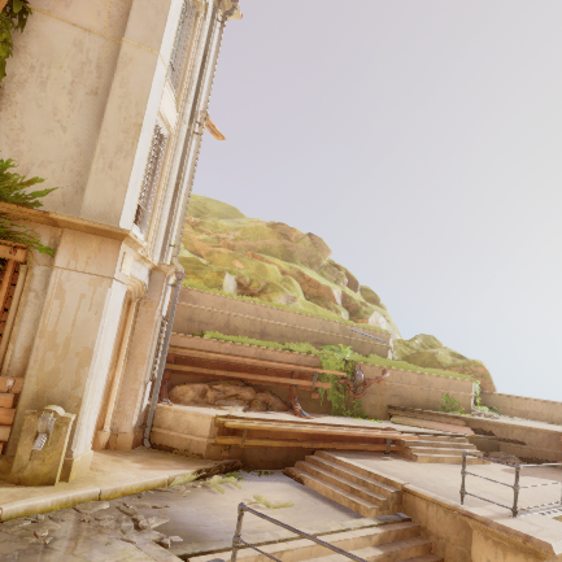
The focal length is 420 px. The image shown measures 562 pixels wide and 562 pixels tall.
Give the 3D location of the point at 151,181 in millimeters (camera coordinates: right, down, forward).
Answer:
(-3155, -2447, 10928)

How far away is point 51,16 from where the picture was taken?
878cm

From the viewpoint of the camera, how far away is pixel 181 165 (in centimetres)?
1161

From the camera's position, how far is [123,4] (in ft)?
30.4

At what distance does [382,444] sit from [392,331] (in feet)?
53.9

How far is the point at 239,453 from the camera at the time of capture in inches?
406

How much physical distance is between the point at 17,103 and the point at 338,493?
32.3ft

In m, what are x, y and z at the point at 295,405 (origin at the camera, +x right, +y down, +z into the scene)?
(0.52, 4.02, 13.11)

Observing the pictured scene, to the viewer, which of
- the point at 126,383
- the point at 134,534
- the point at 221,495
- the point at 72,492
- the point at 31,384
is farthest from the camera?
the point at 126,383

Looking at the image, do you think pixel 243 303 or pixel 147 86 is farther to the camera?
pixel 243 303

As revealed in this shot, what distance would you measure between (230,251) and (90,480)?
60.6ft

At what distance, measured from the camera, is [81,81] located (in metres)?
8.77

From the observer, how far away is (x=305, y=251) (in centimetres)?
2881

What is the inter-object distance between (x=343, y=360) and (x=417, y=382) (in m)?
3.38

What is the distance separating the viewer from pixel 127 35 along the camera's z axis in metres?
9.02

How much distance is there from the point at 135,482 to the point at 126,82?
7.70m

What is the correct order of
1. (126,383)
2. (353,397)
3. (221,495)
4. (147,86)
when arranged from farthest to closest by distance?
(353,397) → (126,383) → (147,86) → (221,495)

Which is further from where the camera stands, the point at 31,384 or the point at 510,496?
the point at 510,496

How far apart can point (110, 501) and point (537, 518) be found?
24.2 ft

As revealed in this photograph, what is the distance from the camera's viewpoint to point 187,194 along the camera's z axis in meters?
11.7

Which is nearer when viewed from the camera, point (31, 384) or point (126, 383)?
point (31, 384)

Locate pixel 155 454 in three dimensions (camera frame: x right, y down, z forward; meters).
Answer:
(-2.90, 4.12, 9.92)

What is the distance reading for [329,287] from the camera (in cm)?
2500
